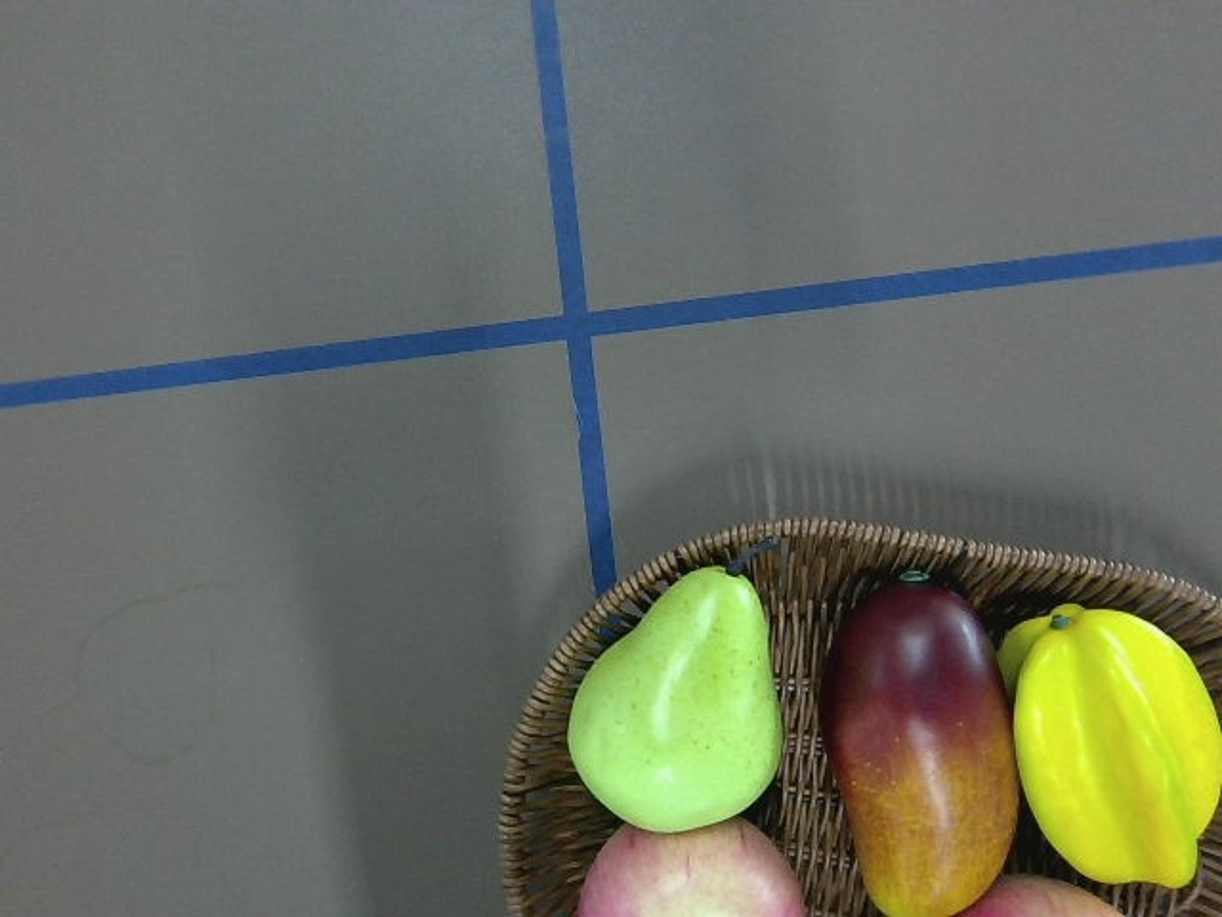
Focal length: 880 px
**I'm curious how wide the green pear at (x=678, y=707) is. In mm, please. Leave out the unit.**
68

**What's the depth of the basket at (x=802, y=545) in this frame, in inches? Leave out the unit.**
12.7

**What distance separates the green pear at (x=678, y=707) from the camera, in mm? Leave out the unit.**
292

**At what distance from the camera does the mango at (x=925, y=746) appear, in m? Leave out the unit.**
0.295

